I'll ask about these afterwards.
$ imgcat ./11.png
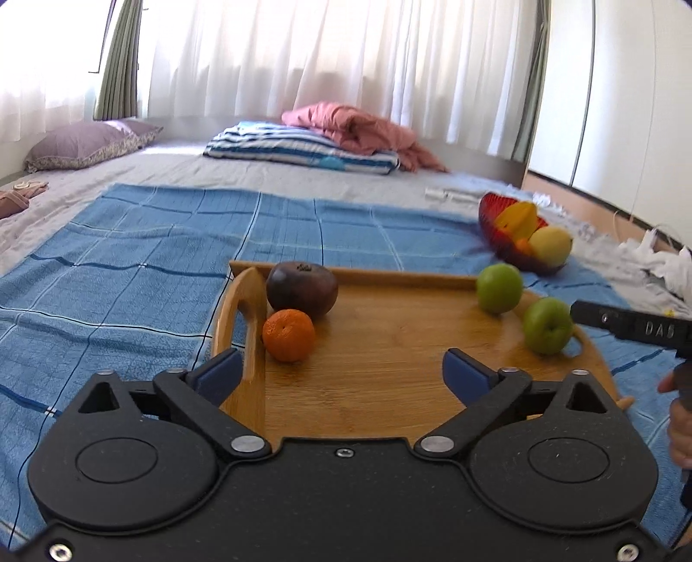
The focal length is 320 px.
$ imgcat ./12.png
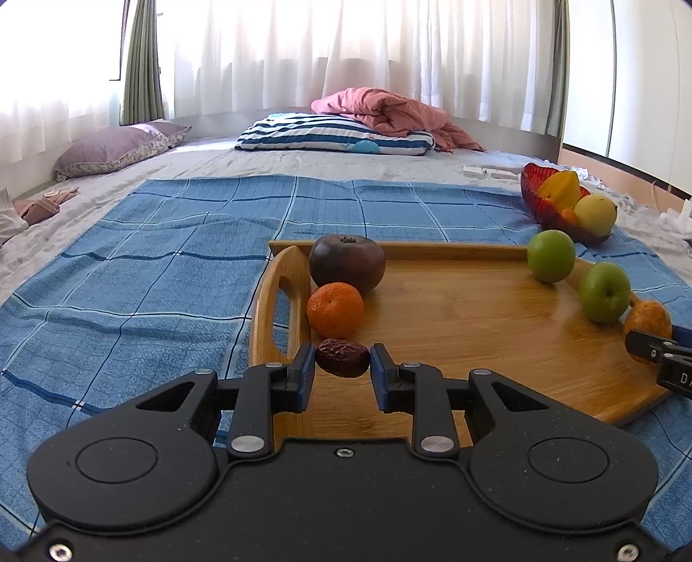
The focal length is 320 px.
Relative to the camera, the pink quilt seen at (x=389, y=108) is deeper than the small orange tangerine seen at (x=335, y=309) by 79.3 cm.
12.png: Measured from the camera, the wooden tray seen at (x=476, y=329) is 23.8 cm away.
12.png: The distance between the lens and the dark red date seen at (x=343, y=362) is 13.8 cm.
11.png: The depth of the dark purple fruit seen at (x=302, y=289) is 26.4 cm.
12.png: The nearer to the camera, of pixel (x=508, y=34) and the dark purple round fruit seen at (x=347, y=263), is the dark purple round fruit seen at (x=347, y=263).
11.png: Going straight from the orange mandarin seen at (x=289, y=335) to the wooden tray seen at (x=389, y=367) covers 8.5 cm.
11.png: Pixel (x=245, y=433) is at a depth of 6.3 cm.
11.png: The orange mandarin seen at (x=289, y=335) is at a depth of 22.5 cm.
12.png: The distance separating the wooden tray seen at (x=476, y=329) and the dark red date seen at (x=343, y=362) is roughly 14.5 cm.
